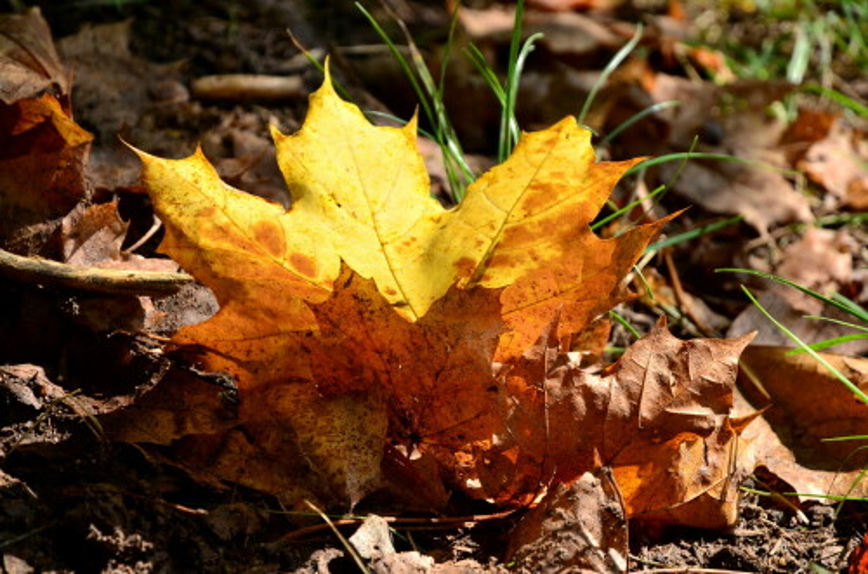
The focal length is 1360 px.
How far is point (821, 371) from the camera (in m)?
0.377
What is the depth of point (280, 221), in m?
0.319
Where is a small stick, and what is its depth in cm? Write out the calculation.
Pixel: (394, 521)
Endpoints: (273, 543), (514, 510)
Size in pixels = sqrt((514 - 273)^2 + (543 - 510)^2) = 243 px
Real size ≈ 5.7 cm
Distance = focal length * real size / size in pixels = 1360 * 5.7 / 243 = 31.9 cm
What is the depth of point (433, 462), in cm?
31.8
